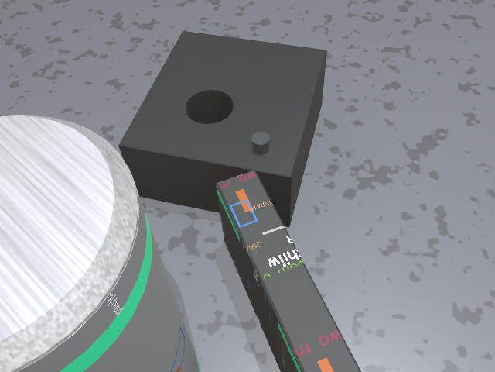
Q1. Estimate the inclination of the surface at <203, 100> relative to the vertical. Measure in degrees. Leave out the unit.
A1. 0

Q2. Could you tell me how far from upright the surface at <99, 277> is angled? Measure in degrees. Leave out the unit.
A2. 45

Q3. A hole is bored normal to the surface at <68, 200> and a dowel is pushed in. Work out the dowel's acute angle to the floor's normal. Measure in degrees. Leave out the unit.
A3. 0

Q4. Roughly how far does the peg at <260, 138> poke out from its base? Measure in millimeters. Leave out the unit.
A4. 6

